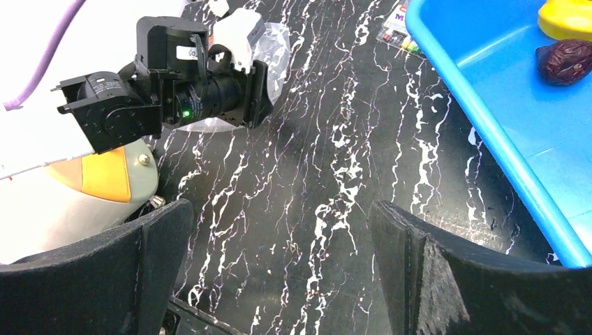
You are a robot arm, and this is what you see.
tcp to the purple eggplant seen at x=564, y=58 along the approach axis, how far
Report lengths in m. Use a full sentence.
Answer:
Measured along the approach axis, the fingertips are short of the purple eggplant seen at x=564, y=58 by 0.209m.
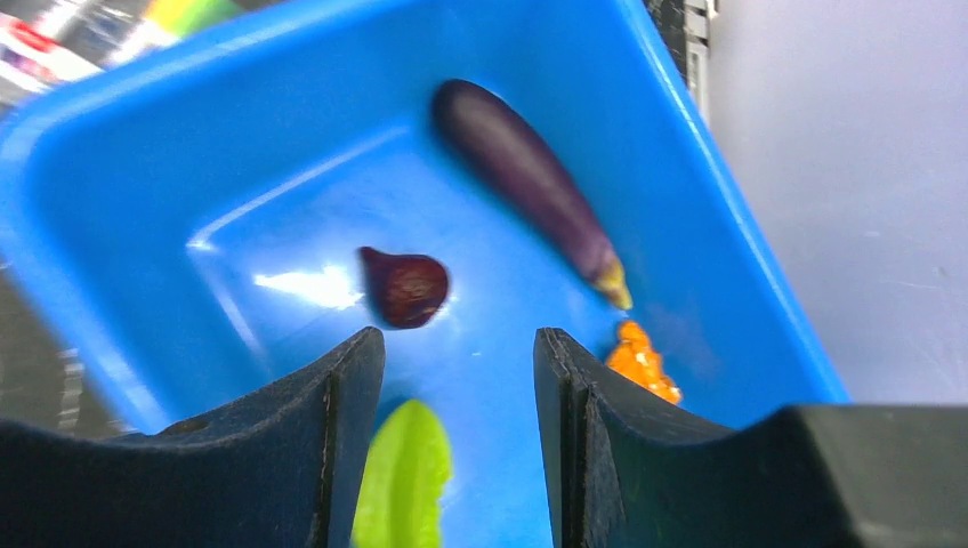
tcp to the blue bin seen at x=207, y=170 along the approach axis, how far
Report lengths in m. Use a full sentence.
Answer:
Measured along the approach axis, the fingertips are short of the blue bin seen at x=207, y=170 by 0.129m.
